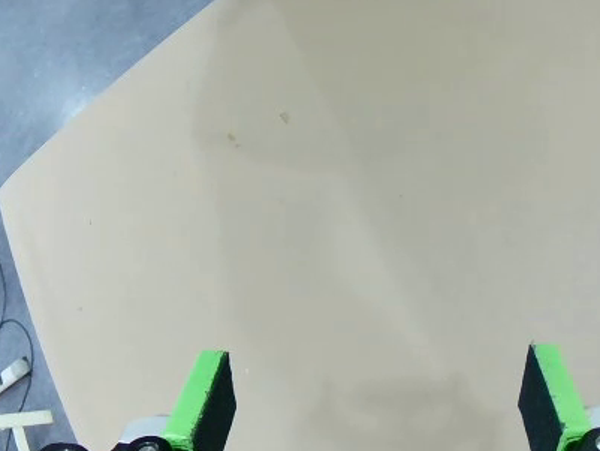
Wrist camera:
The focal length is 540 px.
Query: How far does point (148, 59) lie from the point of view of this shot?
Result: 58.9 centimeters
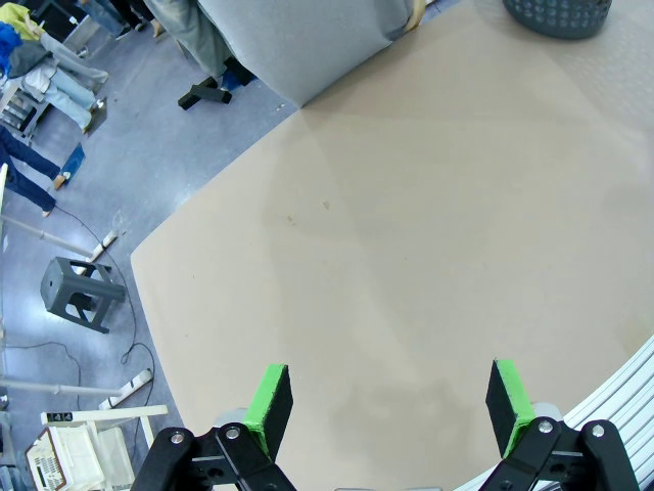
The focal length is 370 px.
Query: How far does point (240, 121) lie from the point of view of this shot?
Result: 189.6 centimeters
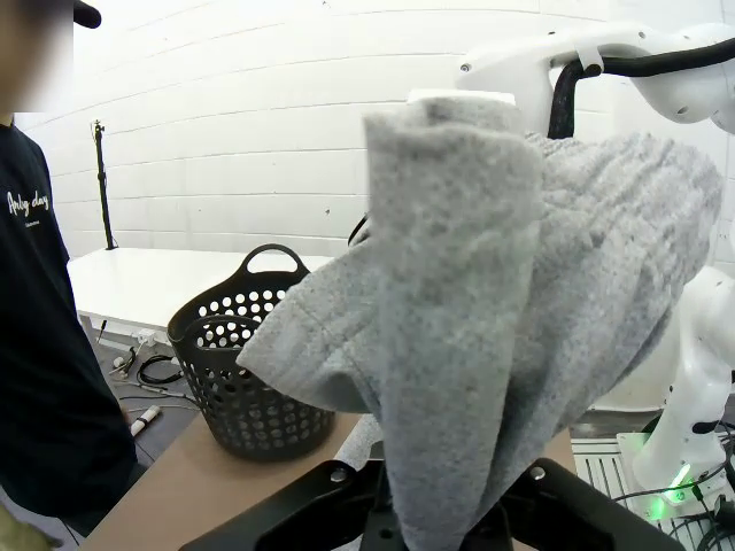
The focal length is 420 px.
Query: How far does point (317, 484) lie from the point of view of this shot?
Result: 8.8 centimeters
